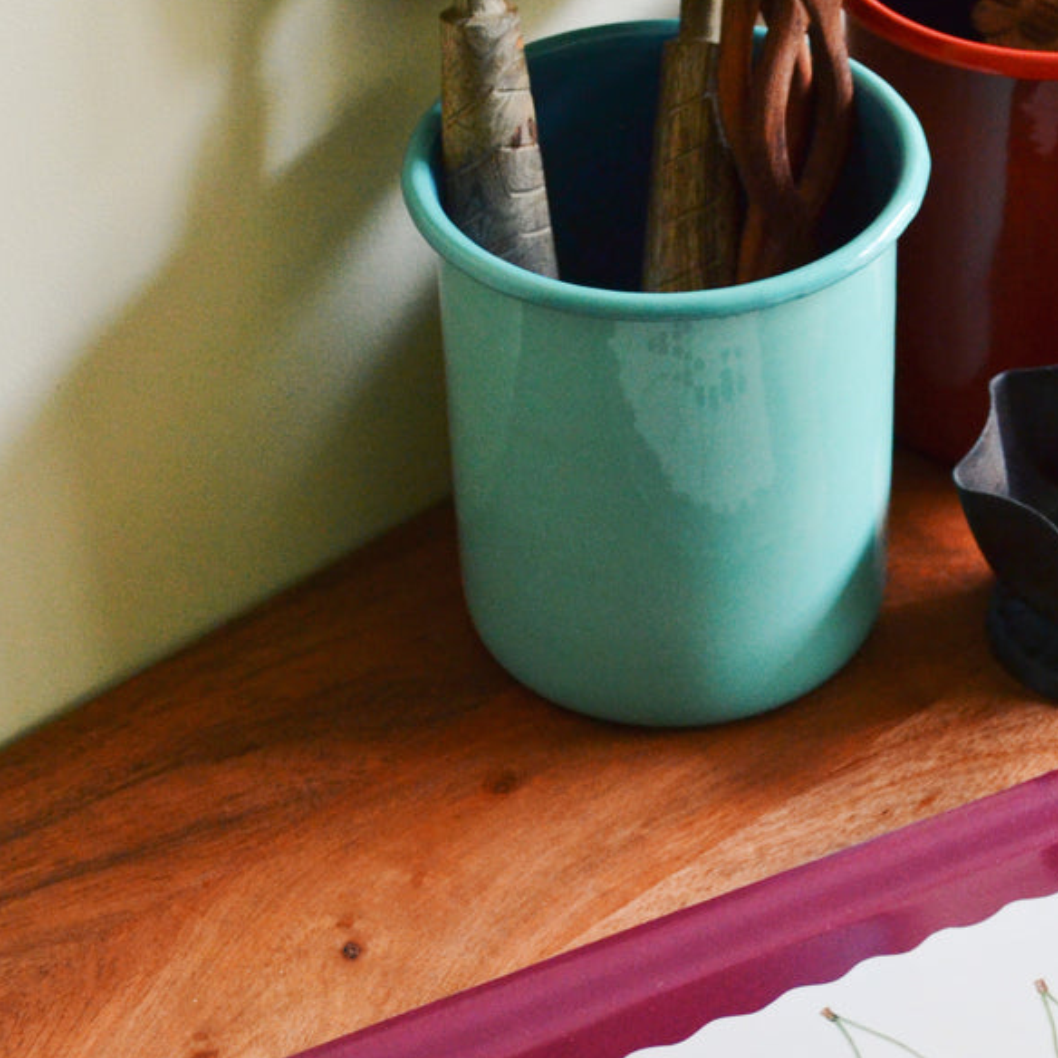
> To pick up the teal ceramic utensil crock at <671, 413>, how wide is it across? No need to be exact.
Approximately 4 inches
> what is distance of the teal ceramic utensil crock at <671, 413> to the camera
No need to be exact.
Approximately 30 inches
